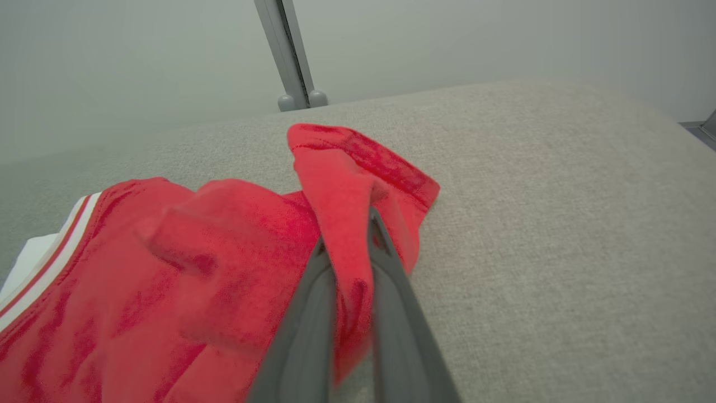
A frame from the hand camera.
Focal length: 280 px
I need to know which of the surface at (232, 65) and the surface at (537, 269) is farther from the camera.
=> The surface at (232, 65).
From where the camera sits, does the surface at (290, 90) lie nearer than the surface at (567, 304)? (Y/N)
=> N.
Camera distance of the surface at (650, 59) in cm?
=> 52.6 cm.
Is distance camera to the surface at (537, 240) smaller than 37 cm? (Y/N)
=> Y.
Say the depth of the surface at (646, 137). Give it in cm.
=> 22.6 cm.
